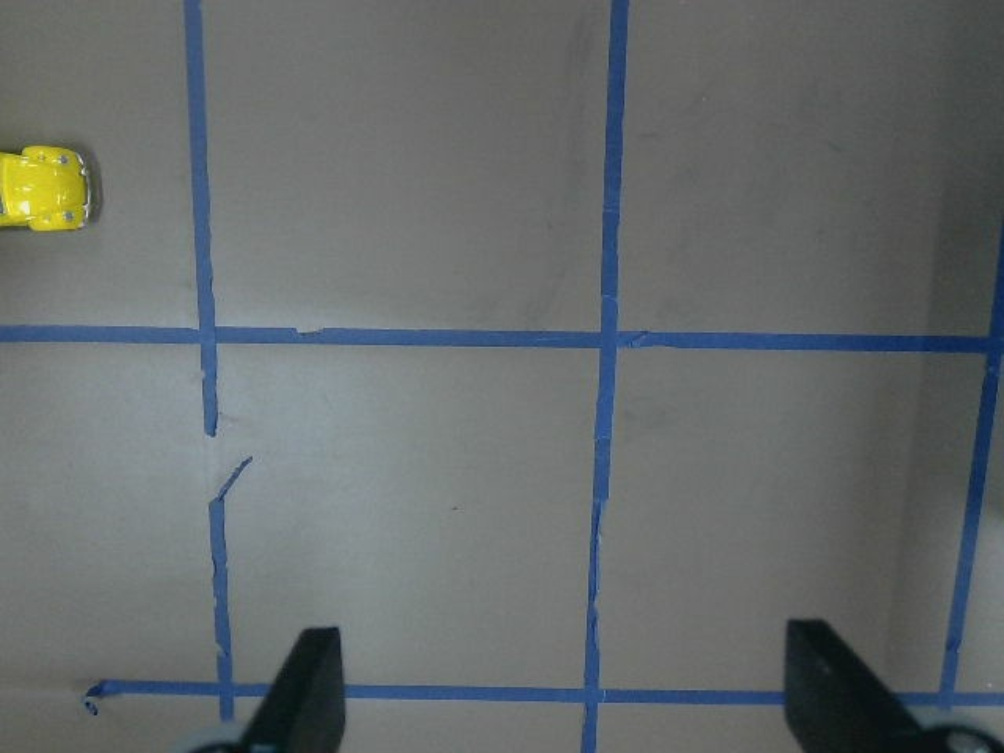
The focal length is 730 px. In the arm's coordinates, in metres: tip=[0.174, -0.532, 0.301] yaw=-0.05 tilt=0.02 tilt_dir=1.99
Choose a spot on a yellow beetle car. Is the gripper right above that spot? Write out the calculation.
Yellow beetle car: pixel (43, 179)
Spot straight below the gripper: (530, 424)
Offset right in the image ≈ -0.273 m
Offset up in the image ≈ 0.152 m
Image right, in the arm's axes = (cos(yaw), sin(yaw)) = (cos(-0.05), sin(-0.05)) = (0.999, -0.050)
Image up, in the arm's axes = (-sin(yaw), cos(yaw)) = (0.050, 0.999)
Move = offset right × image right + offset up × image up = -0.273 × (0.999, -0.050) + 0.152 × (0.050, 0.999) = (-0.265, 0.165) m
New position = tip + move = (0.174, -0.532) + (-0.265, 0.165) = (-0.091, -0.367) m
Distance to move = √((-0.265)² + 0.165²) = 0.312 m
Lined up (within 0.02 m)? 0.312 ≥ 0.02, so no
